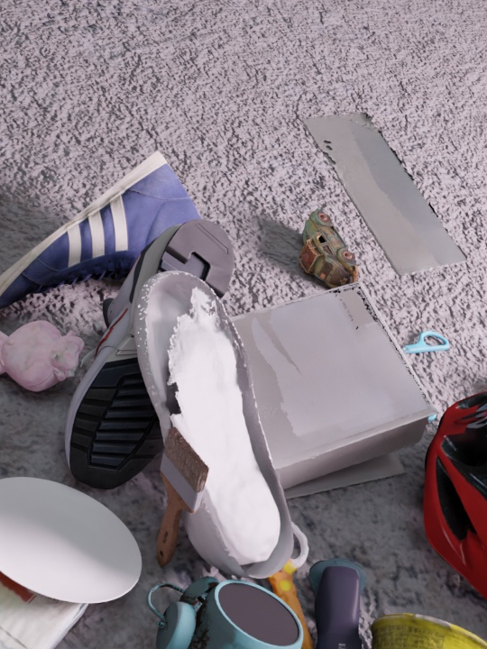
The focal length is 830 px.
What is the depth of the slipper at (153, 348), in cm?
65.1
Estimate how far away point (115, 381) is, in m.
0.69
